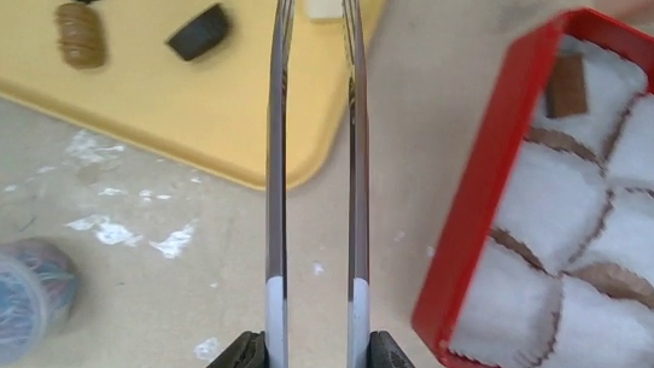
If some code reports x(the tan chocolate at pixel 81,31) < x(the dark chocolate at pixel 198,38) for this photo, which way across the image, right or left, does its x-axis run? right
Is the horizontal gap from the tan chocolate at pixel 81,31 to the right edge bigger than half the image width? yes
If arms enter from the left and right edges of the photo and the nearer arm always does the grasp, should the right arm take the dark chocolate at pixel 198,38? no
